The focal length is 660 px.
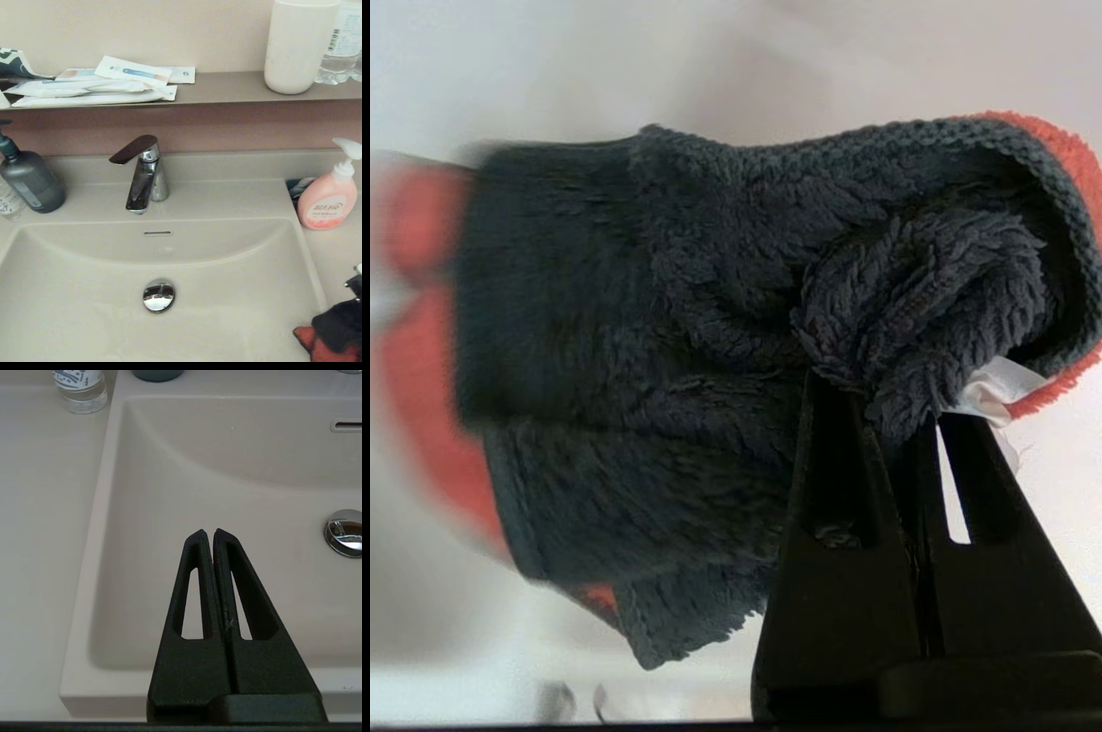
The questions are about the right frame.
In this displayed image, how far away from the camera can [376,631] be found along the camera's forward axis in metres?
0.219

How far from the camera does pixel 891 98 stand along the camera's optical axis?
20.8 cm

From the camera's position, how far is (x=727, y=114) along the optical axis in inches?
7.90

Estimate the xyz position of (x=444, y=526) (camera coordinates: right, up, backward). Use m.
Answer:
(-0.090, -0.050, -0.219)

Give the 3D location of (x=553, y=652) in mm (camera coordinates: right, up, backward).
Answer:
(-61, -97, -233)

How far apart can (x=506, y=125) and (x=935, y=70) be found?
134 mm

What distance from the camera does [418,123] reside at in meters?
0.197

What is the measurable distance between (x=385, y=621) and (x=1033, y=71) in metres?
0.278

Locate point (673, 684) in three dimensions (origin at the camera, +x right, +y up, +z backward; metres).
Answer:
(-0.022, -0.117, -0.245)

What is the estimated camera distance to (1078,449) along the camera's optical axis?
25.5 cm

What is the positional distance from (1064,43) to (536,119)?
0.177 meters

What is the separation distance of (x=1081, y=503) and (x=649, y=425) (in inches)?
8.44

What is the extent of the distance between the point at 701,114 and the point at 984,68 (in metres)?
0.098

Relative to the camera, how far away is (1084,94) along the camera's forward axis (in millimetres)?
220

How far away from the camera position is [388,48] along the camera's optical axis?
0.650 feet

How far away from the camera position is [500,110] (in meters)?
0.194

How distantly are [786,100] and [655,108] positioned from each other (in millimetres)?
40

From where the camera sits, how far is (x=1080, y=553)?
10.56 inches
